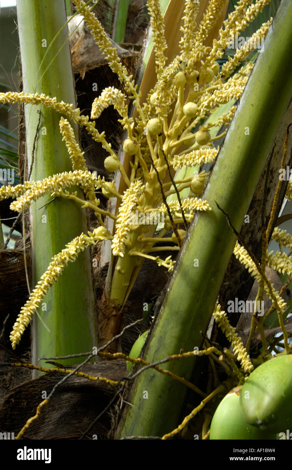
Compute the depth of the green coconut fruit seen at [234, 421] in camera coordinates. Report lengths in meters. Tell me briefly.
=> 1.34 m.
